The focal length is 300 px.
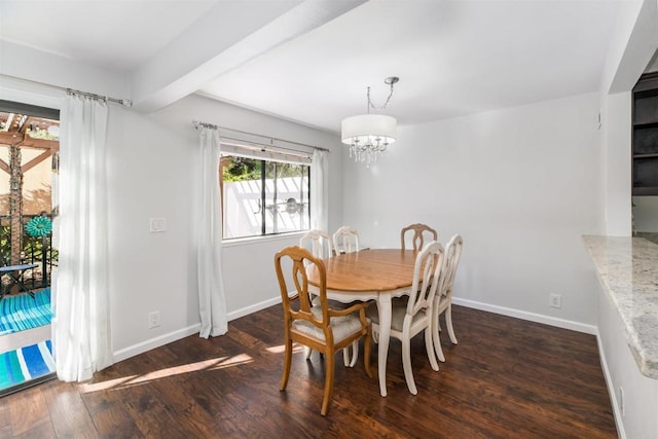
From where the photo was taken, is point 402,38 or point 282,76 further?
point 282,76

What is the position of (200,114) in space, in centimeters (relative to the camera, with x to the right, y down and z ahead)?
(-131, -107, 302)

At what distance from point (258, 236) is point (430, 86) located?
2.54m

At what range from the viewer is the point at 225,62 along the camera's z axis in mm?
1712

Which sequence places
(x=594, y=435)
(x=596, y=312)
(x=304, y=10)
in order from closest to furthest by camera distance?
(x=304, y=10)
(x=594, y=435)
(x=596, y=312)

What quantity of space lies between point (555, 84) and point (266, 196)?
10.7ft

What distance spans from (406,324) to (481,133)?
267 cm

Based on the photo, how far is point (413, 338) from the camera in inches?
114

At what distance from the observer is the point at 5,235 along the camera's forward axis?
211 centimetres

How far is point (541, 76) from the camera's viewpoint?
8.38 ft

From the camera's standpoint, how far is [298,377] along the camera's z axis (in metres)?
2.23

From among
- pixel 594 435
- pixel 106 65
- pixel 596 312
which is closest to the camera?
pixel 594 435

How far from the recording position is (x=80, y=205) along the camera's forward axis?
2.22 m

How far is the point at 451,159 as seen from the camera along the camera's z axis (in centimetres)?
381

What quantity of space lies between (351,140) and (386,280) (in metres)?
1.22

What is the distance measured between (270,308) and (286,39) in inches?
119

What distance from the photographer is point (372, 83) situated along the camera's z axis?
268 cm

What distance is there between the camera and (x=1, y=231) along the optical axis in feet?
6.86

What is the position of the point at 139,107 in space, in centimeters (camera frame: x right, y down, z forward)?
(-158, -93, 246)

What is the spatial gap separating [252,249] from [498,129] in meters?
3.23

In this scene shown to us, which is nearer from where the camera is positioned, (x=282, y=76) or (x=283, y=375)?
(x=283, y=375)

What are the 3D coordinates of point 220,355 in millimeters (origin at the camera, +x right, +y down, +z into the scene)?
(-944, 1181, 2576)
